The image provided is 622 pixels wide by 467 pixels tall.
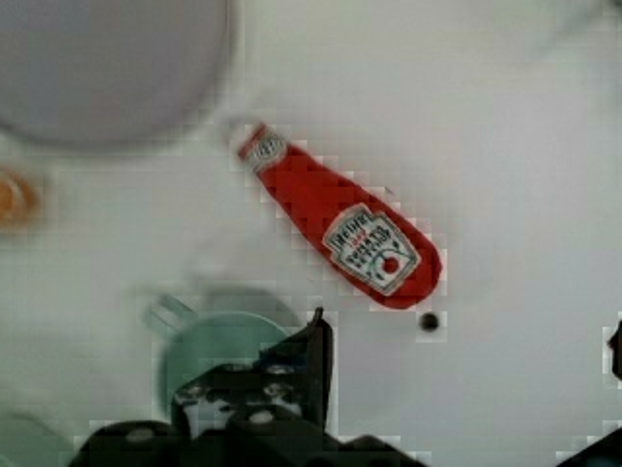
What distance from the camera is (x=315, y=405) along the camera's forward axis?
115mm

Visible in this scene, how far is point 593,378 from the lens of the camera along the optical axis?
466 millimetres

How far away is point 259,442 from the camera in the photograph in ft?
0.314

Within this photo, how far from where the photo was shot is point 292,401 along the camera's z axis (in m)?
0.111

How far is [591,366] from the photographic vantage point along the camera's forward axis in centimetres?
46.7
